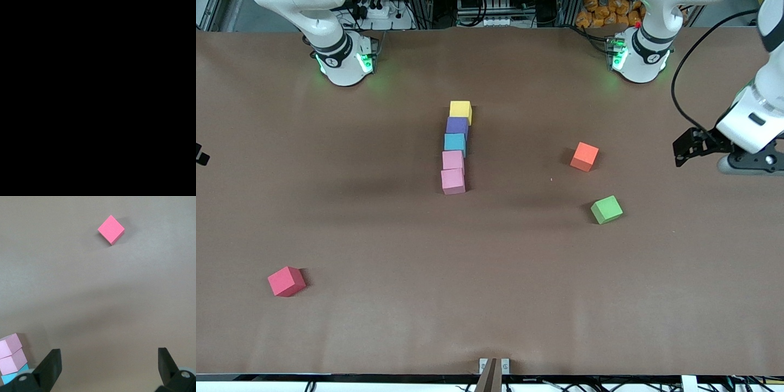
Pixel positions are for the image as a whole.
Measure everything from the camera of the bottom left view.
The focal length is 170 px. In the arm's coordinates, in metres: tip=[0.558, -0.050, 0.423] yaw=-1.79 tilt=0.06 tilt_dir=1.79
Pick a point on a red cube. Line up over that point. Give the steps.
Red cube: pixel (111, 229)
Spot straight below the gripper: (124, 290)
Error right in the image ~ -0.034 m
Error up in the image ~ 0.192 m
Image right, in the arm's axes = (cos(yaw), sin(yaw)) = (cos(-1.79), sin(-1.79)) = (-0.217, -0.976)
Image up, in the arm's axes = (-sin(yaw), cos(yaw)) = (0.976, -0.217)
Move = error right * image right + error up * image up = -0.034 * (-0.217, -0.976) + 0.192 * (0.976, -0.217) = (0.195, -0.008) m
New position = tip + move = (0.558, -0.050) + (0.195, -0.008) = (0.753, -0.058) m
Length of the move = sqrt(0.195**2 + (-0.008)**2) = 0.195 m
Lined up to begin with (within 0.02 m)? 0.195 >= 0.02, so no
